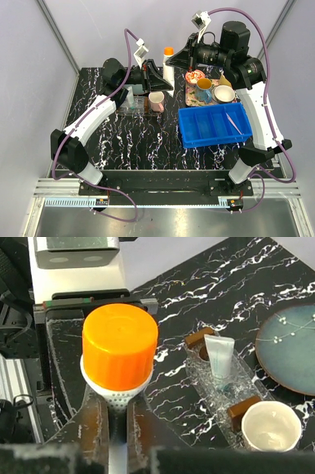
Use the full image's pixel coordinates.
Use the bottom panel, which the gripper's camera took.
Q1. How far from the spot at pixel (115, 314) is the teal-cap tube at (218, 354)? No need to be exact.
A1. 462 millimeters

Q2. Camera distance of the teal-cap tube at (218, 354)? No need to be exact.
A2. 560 millimeters

Q3. What's the range from the camera to the orange cap at (119, 345)? No need to be exact.
A3. 106 millimeters

Q4. Which of the two, the spot at pixel (75, 384) or the spot at pixel (117, 359), is further from the camera?
A4. The spot at pixel (75, 384)

Q5. Please report the distance between the lens and the spot at pixel (122, 368). No need to be exact.
A5. 109 millimeters

